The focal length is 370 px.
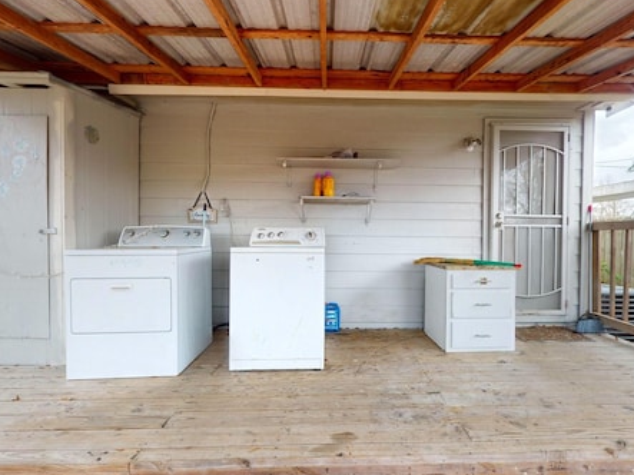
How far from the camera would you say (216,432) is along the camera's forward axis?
183cm

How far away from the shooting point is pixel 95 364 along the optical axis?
2546mm

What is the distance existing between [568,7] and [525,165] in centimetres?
194

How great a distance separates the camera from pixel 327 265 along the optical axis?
3774mm

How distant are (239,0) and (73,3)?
96 centimetres

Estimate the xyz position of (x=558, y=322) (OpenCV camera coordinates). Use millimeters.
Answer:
(2575, 904, 3683)

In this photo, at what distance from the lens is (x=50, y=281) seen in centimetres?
286

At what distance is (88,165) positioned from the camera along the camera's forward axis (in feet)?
10.1

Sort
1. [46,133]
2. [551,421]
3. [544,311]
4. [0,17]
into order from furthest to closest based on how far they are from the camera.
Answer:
1. [544,311]
2. [46,133]
3. [0,17]
4. [551,421]

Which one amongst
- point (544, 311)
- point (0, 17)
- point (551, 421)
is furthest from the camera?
point (544, 311)

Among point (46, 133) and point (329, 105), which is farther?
point (329, 105)

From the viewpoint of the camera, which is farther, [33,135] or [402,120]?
[402,120]

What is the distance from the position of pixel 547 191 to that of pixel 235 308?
335 cm

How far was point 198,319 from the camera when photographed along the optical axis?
9.76 ft

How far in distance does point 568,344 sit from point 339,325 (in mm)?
2110

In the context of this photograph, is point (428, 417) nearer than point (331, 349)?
Yes

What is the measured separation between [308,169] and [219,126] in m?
1.00

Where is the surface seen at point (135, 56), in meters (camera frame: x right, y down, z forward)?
(-1.40, -1.41, 2.97)

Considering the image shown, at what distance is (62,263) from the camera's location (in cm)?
287

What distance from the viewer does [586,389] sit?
85.6 inches

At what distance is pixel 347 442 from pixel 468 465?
542mm

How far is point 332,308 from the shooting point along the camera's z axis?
3.65m

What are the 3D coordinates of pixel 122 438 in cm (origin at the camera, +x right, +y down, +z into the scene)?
(-92, 96, 181)
